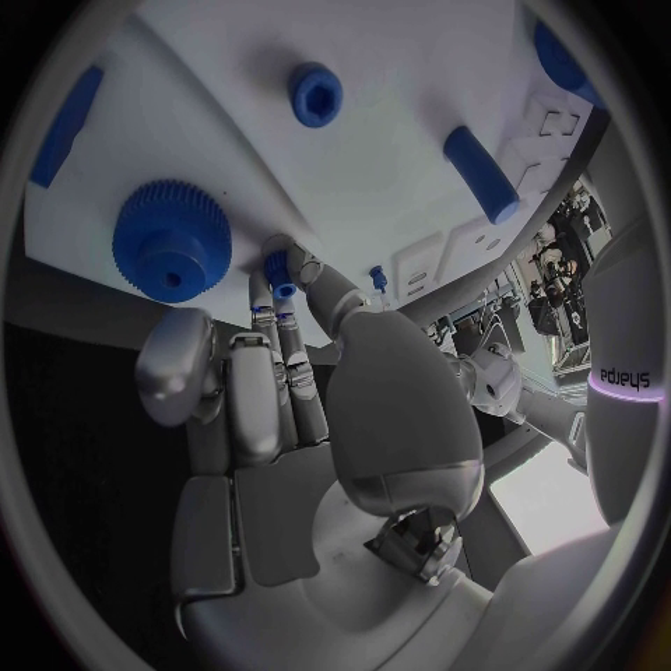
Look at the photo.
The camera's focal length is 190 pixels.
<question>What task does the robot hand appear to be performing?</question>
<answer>The robot hand appears to be handling a small blue part at a pale board that holds other parts.</answer>
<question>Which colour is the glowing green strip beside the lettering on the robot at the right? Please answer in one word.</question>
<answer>Purple</answer>
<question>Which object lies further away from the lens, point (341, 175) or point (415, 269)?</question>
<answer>point (415, 269)</answer>
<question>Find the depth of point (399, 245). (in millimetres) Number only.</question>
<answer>151</answer>
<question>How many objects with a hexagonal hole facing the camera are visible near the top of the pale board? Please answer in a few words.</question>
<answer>One object</answer>
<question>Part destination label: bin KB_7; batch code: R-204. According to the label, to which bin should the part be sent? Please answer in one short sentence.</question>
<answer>The part should be sent to bin KB_7.</answer>
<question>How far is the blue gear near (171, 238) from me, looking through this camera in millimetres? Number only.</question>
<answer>54</answer>
